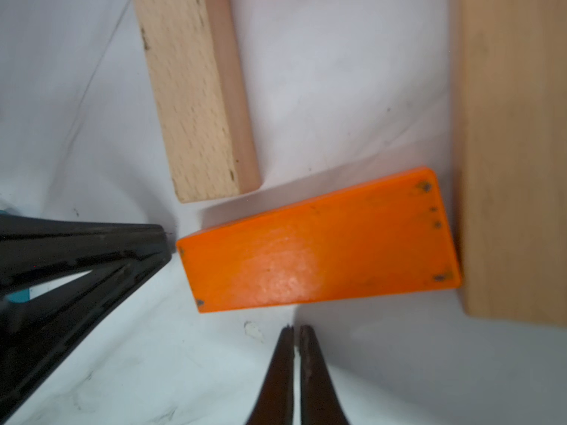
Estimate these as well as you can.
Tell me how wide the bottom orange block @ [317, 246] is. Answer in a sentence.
That'd be about 1.2 in.
